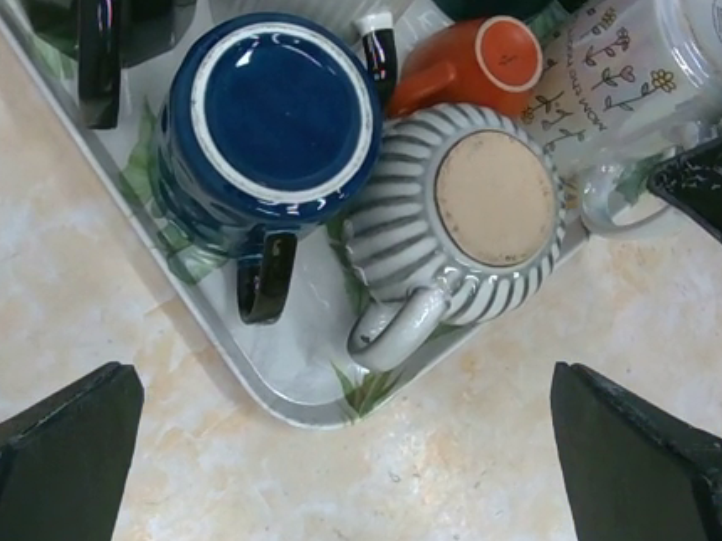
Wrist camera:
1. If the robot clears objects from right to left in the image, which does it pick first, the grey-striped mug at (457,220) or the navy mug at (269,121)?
the grey-striped mug
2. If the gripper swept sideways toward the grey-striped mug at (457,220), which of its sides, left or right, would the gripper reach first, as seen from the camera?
left
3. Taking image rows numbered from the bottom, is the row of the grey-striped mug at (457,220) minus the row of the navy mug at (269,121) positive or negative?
negative
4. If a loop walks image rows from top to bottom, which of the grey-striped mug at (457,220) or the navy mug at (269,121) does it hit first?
the navy mug
